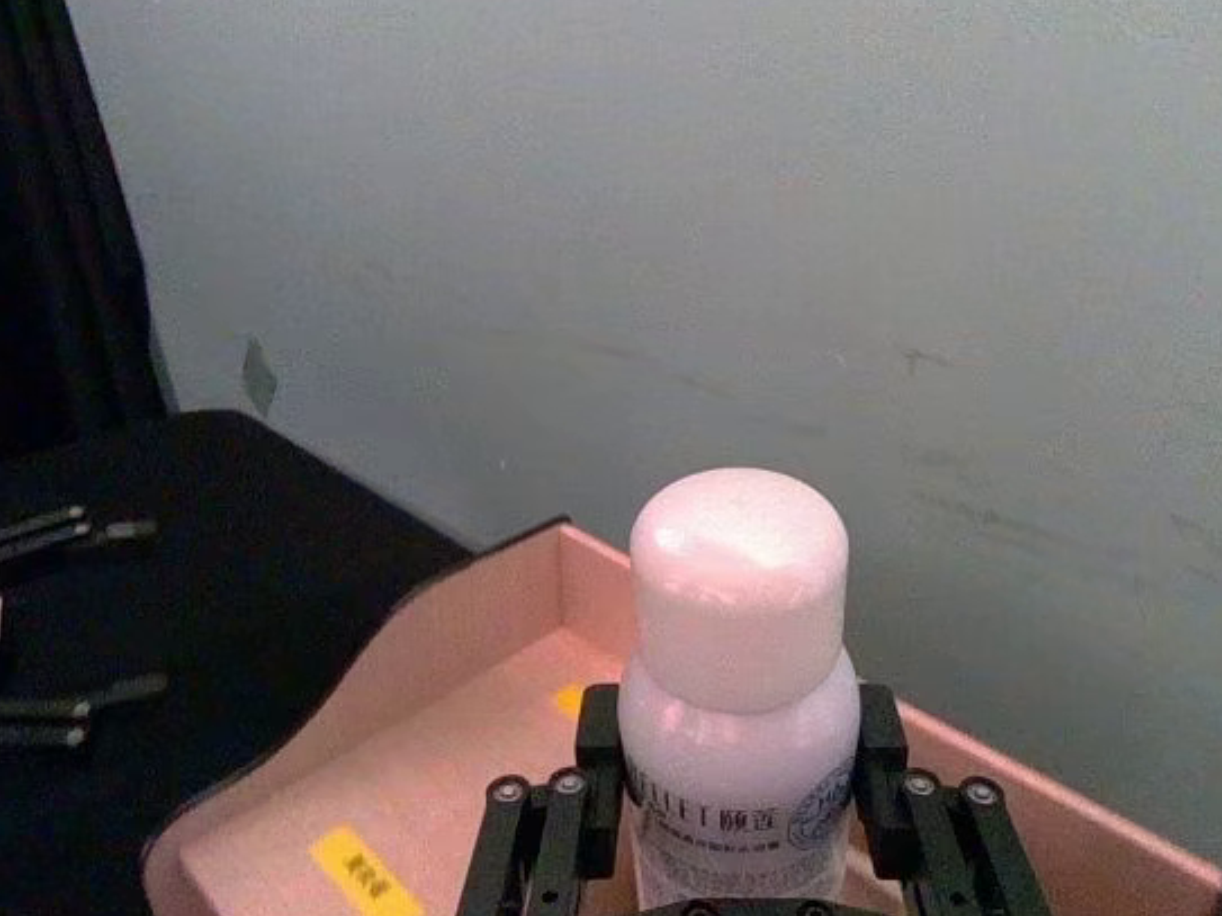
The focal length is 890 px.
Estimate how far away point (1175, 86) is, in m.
0.27
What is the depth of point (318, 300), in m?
0.66
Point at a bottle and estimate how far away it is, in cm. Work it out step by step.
Location: (739, 710)
Edges: (620, 692), (855, 678)
Apparent size = √((855 - 620)² + (692 - 678)²) = 235 px
True size ≈ 3.8 cm
Distance = focal length × true size / apparent size = 890 × 3.8 / 235 = 14.4 cm
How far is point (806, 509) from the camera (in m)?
0.13
